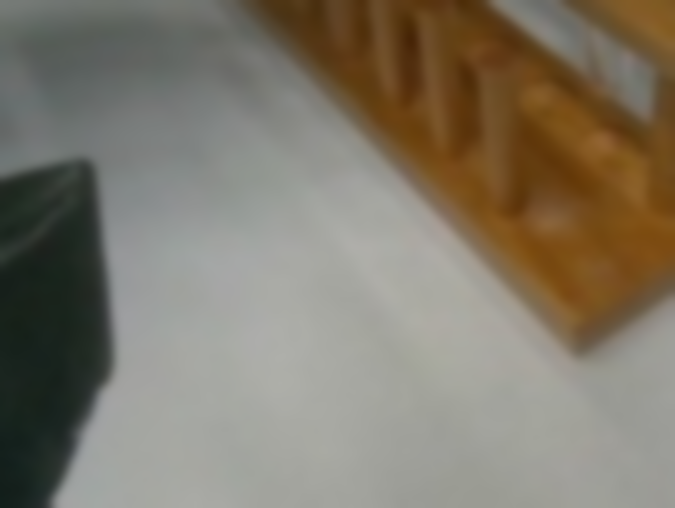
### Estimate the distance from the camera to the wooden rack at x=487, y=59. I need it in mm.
Roughly 244 mm.

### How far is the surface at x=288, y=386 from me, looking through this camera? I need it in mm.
Roughly 268 mm.

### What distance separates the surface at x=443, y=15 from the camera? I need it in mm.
Roughly 252 mm.

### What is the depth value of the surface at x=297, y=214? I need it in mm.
Roughly 309 mm.

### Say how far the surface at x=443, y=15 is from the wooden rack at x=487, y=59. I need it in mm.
Roughly 19 mm.

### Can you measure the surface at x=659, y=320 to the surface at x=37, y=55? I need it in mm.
Roughly 258 mm.

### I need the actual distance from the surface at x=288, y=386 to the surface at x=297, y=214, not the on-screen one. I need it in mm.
Roughly 63 mm.

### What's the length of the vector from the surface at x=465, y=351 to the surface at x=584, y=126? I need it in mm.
Roughly 83 mm.

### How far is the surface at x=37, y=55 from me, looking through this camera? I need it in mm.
Roughly 385 mm.

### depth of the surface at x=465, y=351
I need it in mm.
Roughly 266 mm.

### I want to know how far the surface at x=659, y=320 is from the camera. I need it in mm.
Roughly 261 mm.

